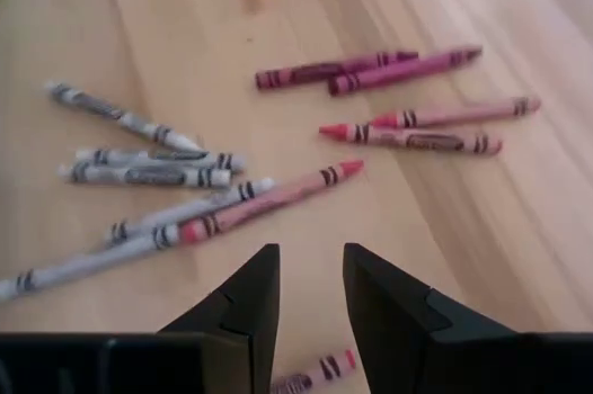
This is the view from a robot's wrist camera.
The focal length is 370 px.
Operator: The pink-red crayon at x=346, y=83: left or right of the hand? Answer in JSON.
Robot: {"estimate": "right"}
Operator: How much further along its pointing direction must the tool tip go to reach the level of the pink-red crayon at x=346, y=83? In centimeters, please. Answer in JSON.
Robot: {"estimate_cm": 10.4}
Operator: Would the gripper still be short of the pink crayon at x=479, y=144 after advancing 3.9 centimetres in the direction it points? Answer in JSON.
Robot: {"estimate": true}
